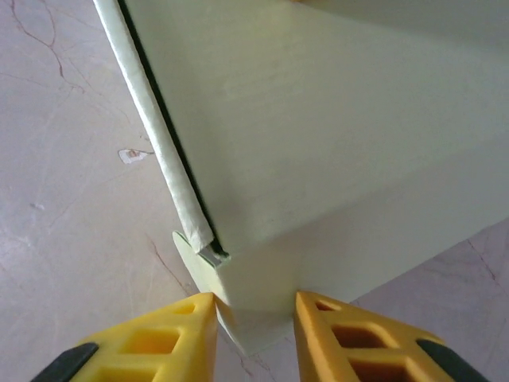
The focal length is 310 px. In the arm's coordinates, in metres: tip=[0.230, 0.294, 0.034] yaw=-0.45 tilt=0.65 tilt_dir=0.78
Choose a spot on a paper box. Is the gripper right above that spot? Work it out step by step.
Paper box: pixel (334, 120)
Going straight down, the gripper lands at: (255, 309)
Error right in the image ≈ 0.015 m
Error up in the image ≈ 0.051 m
Image right, in the arm's axes = (cos(yaw), sin(yaw)) = (cos(-0.45), sin(-0.45)) = (0.900, -0.435)
Image up, in the arm's axes = (-sin(yaw), cos(yaw)) = (0.435, 0.900)
Move = error right × image right + error up × image up = 0.015 × (0.900, -0.435) + 0.051 × (0.435, 0.900) = (0.036, 0.039) m
Target = tip + move = (0.230, 0.294) + (0.036, 0.039) = (0.266, 0.333) m
Distance to move = √(0.036² + 0.039²) = 0.053 m
Lined up (within 0.02 m)? 0.053 ≥ 0.02, so no
